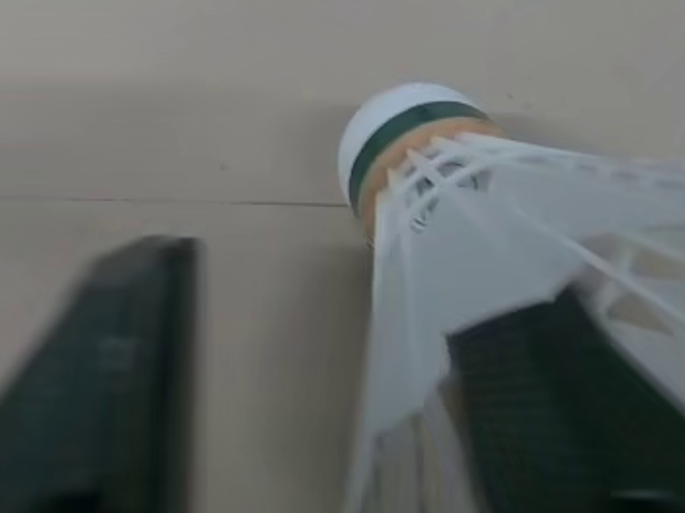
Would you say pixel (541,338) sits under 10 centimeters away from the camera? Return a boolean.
true

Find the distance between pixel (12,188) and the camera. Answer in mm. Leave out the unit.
146

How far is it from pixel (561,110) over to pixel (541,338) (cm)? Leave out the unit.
9

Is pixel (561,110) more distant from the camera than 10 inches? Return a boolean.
false

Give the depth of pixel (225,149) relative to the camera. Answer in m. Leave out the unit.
0.15

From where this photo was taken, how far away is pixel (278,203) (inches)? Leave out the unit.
5

